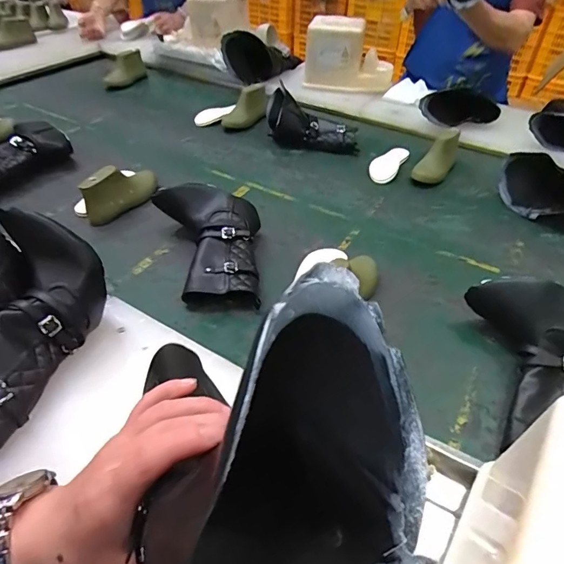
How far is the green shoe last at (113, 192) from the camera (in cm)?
81.2
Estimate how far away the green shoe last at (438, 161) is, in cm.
95.9
